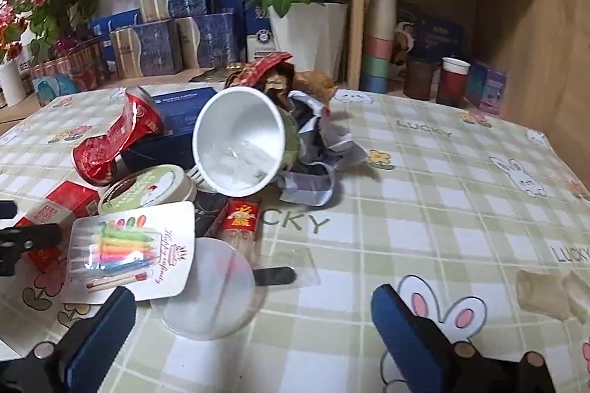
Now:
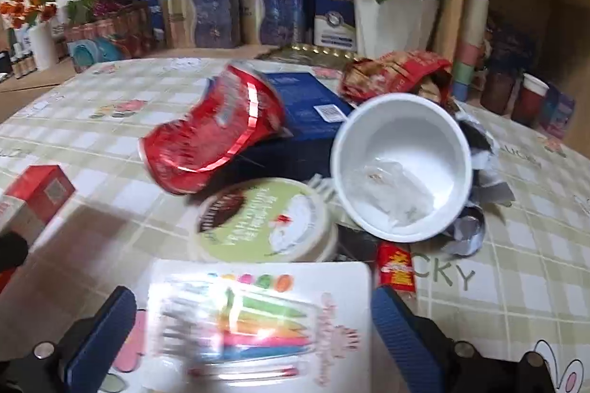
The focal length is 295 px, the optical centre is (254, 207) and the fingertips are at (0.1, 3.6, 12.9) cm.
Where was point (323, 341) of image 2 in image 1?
[163, 255]
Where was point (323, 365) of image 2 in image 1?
[162, 271]
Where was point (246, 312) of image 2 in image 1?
[117, 240]
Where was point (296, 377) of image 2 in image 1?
[145, 279]
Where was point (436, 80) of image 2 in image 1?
[283, 72]
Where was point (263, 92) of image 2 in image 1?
[140, 105]
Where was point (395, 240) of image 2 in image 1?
[237, 195]
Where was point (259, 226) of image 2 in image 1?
[137, 194]
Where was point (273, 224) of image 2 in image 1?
[146, 191]
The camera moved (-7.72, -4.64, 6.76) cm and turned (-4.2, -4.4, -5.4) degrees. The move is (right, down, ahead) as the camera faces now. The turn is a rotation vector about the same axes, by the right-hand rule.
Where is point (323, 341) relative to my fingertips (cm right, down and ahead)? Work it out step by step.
Match in image 1: (163, 255)
Lens distortion: too large to triangulate
Depth by eye ≈ 11.8 cm
Right of the camera ≈ 3.1 cm
Down from the camera ≈ 5.9 cm
Offset = (right, down, depth) - fingertips = (3.1, 5.9, 11.8) - (0.1, 3.6, 12.9) = (3.0, 2.3, -1.1) cm
Is that point where the fingertips would close? no
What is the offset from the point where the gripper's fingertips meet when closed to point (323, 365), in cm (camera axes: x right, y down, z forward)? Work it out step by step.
Match in image 1: (162, 271)
Lens distortion: too large to triangulate
Depth by eye ≈ 11.2 cm
Right of the camera ≈ 3.0 cm
Down from the camera ≈ 6.8 cm
Offset = (right, down, depth) - fingertips = (3.0, 6.8, 11.2) - (0.1, 3.6, 12.9) = (2.9, 3.2, -1.7) cm
Is that point where the fingertips would close? no
